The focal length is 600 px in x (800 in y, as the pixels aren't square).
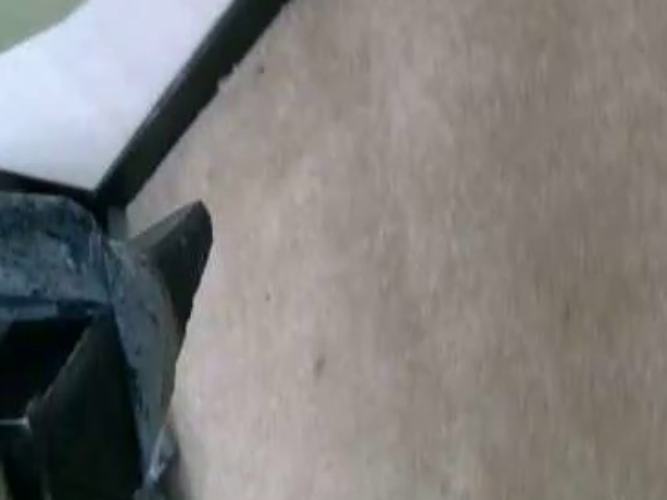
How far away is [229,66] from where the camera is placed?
0.743m

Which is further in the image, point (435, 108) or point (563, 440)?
point (435, 108)

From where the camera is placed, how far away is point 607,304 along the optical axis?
1.222 feet

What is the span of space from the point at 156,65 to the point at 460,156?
1.361 ft

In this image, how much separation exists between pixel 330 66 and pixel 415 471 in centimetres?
31.5

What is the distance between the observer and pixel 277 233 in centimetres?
65.0

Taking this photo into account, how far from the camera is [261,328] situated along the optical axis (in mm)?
653

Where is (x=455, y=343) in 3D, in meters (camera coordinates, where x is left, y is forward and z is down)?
(-0.095, 0.462, 0.054)

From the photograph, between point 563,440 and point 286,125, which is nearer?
point 563,440

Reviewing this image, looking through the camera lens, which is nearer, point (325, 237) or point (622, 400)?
point (622, 400)

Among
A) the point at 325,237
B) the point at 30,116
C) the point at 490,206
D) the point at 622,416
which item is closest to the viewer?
the point at 622,416

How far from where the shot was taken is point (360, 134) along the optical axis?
572 mm

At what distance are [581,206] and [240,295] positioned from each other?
40.7cm

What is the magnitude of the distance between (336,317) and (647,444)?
294 mm

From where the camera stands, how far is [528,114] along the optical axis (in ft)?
1.424

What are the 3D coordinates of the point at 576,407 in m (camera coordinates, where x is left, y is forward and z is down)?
(-0.160, 0.382, 0.078)

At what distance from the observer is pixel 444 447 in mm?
459

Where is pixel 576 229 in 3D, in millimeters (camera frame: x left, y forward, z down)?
(-167, 395, -10)

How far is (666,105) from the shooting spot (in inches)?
14.00

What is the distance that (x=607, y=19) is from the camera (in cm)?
39.3

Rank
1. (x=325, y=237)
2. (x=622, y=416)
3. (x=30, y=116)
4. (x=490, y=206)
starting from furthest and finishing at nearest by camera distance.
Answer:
(x=30, y=116) > (x=325, y=237) > (x=490, y=206) > (x=622, y=416)

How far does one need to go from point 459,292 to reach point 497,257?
1.58 inches

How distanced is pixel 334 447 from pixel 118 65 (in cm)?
42.2
